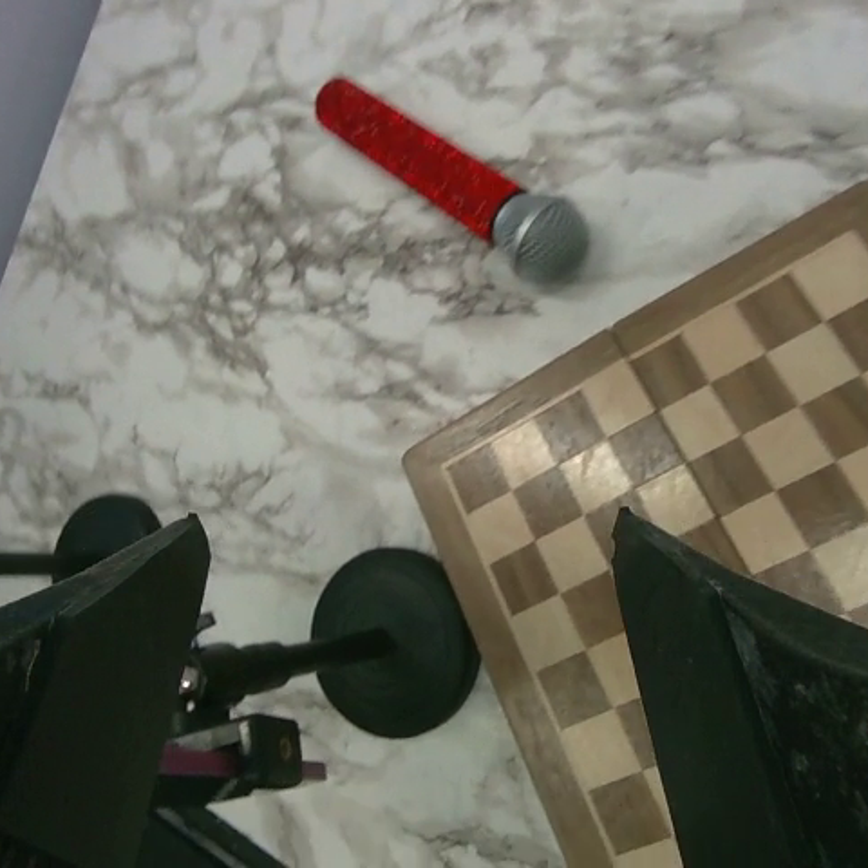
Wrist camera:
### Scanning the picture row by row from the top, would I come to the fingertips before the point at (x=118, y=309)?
no

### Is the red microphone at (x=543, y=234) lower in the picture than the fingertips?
no

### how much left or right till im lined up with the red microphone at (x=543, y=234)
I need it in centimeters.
6.6cm to the right

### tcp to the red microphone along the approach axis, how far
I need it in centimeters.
25.3cm

